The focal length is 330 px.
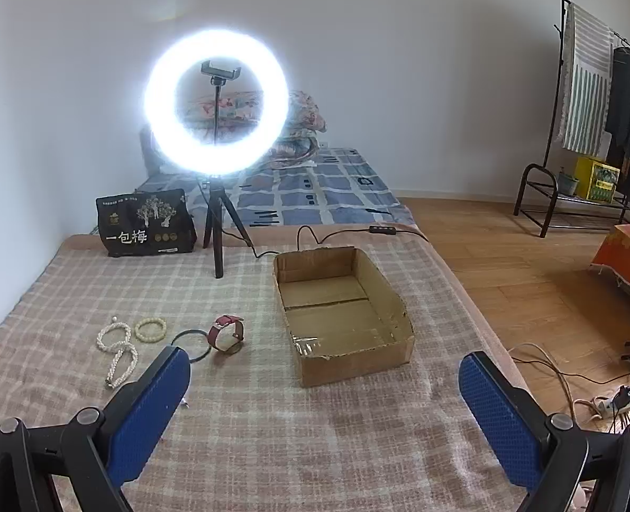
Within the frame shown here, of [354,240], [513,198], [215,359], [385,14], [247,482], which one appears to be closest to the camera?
[247,482]

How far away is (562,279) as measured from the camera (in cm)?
122.8

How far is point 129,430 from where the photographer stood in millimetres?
65

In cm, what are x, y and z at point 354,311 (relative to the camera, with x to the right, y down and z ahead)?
(6.7, 9.7, 55.6)

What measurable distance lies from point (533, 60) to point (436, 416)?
2296 mm

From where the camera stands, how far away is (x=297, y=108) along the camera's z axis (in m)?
1.221

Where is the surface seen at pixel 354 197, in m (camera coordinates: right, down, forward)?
(0.135, -0.204, 1.110)

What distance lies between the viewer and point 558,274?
1259 millimetres

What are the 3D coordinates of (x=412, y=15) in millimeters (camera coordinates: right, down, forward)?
(541, -1356, 1410)

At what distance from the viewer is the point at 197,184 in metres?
1.184

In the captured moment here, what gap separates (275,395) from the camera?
0.408m

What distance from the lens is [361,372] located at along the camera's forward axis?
0.426 meters

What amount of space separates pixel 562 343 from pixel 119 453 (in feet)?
4.159

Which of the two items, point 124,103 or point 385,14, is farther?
point 385,14

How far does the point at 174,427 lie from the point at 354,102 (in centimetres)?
177.5

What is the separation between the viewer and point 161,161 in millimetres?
1296

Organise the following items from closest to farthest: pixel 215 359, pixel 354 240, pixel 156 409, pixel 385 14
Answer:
pixel 156 409 < pixel 215 359 < pixel 354 240 < pixel 385 14

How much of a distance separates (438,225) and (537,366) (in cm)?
100.6

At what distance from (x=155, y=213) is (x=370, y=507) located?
691 mm

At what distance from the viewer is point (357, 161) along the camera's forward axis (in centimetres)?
155.0

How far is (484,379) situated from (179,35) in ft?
6.480

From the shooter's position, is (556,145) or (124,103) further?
(556,145)

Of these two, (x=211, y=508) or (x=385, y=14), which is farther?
(x=385, y=14)
